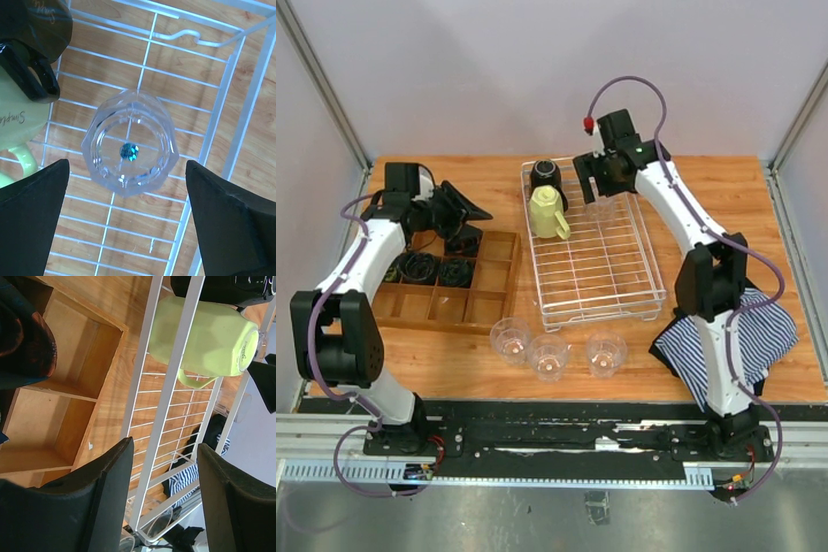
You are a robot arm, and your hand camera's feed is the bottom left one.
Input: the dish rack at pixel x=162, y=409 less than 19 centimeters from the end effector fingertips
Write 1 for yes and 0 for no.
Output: 1
